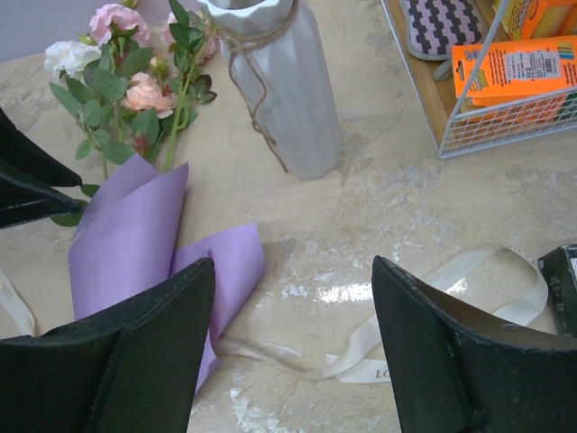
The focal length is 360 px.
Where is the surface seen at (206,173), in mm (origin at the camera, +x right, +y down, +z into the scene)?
(-121, -65, 477)

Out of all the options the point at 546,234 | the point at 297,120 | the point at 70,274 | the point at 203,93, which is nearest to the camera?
the point at 297,120

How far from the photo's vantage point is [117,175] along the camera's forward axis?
1.396ft

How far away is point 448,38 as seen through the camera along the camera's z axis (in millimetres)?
422

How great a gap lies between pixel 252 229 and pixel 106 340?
31.2cm

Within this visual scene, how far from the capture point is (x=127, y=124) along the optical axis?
0.482m

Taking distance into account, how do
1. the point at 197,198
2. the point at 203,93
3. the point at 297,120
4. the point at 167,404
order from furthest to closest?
the point at 203,93
the point at 197,198
the point at 297,120
the point at 167,404

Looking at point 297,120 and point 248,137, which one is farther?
point 248,137

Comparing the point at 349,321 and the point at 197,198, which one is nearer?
the point at 349,321

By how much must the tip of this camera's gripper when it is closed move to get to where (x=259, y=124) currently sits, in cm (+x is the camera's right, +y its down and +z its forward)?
(-3.2, -10.8, 17.9)

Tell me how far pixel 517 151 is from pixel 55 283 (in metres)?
0.604

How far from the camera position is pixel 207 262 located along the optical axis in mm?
138

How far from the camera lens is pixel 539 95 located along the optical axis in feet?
1.091

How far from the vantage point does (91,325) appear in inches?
3.05

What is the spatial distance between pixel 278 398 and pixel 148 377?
323 mm

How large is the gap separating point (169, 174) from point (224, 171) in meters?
0.073

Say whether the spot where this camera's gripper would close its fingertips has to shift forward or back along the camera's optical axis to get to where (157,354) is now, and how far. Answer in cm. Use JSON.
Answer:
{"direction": "back", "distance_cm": 6.2}

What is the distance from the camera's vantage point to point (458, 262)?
0.372 m

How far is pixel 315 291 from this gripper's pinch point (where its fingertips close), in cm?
25.5

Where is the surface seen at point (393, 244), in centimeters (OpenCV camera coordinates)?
(10.8, 2.5, 39.3)

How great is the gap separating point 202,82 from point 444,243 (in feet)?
1.313

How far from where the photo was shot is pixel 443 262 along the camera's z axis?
376 mm

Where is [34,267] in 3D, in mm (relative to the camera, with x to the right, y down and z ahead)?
(-366, 64, 491)

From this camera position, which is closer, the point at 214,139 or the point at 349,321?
the point at 349,321

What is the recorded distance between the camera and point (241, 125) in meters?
0.489

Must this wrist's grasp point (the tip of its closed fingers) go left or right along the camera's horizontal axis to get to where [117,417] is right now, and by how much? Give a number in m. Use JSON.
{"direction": "left", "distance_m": 0.035}

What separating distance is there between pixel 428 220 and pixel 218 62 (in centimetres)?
38.3
